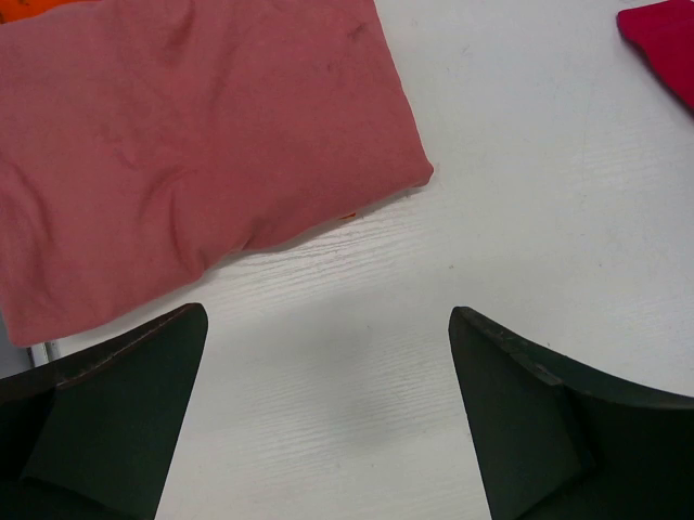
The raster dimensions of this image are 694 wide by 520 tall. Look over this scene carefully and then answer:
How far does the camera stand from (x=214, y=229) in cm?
27.1

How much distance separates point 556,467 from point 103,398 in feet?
0.297

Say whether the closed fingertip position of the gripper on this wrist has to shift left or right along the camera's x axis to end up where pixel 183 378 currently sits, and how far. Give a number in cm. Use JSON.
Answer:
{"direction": "left", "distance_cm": 4.5}

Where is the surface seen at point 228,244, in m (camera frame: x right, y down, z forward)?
(-0.074, -0.015, 0.273)

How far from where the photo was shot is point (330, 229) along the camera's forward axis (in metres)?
0.312

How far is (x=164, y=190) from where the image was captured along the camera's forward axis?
0.901 ft

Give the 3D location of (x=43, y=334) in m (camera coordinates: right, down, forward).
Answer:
(-0.176, 0.040, 0.247)

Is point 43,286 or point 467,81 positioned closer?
point 43,286

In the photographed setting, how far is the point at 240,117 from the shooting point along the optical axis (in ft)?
0.906

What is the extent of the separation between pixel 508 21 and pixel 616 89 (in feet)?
0.320

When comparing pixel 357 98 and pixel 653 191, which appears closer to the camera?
pixel 357 98

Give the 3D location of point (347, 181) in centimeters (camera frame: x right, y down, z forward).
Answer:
(0.3, -5.4, 26.9)

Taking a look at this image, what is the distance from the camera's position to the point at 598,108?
318 millimetres

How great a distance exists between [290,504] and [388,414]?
0.097 metres

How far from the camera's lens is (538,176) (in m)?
0.316

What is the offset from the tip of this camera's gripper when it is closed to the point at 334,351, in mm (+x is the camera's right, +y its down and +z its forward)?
(0, 45, 160)

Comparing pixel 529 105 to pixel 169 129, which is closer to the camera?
pixel 169 129

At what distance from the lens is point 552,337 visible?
313 millimetres

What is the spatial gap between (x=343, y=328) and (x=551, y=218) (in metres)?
0.176

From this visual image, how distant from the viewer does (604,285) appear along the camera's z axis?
1.031 feet

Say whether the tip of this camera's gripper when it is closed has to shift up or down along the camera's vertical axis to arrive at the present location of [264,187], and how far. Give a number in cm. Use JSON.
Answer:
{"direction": "up", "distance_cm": 6.7}

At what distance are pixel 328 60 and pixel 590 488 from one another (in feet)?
0.864

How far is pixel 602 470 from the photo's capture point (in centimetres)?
6.6

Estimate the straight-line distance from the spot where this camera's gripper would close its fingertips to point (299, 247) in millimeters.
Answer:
167

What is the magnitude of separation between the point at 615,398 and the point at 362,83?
9.68 inches

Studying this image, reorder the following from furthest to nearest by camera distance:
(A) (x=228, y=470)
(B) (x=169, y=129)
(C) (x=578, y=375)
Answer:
(A) (x=228, y=470), (B) (x=169, y=129), (C) (x=578, y=375)

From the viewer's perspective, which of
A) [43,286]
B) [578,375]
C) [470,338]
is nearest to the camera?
[578,375]
